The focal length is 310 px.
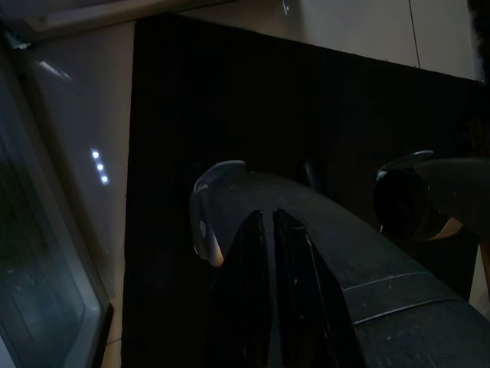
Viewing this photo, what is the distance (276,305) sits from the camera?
0.080 meters

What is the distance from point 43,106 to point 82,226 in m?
0.198

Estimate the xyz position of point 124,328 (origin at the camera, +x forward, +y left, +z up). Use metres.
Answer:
(0.585, 0.230, -0.274)

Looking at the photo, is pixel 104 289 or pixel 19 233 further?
pixel 104 289

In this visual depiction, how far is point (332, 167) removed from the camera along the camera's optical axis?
0.665 meters

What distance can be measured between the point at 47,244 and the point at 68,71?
0.273 m

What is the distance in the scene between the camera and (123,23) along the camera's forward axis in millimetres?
524

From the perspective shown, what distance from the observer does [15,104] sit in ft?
1.488

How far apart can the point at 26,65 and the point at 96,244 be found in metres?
0.302

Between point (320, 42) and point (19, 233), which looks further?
point (320, 42)

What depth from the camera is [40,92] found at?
1.574 feet

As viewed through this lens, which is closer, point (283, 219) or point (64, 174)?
point (283, 219)

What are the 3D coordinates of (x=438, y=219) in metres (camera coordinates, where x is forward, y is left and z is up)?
(0.297, -0.182, -0.034)

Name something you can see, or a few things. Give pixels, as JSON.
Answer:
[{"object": "black mat", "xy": [169, 153]}]

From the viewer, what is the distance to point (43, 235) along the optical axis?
0.437 m

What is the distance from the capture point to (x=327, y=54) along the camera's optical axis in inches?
25.83

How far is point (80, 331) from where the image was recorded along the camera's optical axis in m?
0.455

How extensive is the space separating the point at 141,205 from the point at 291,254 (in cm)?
52.9
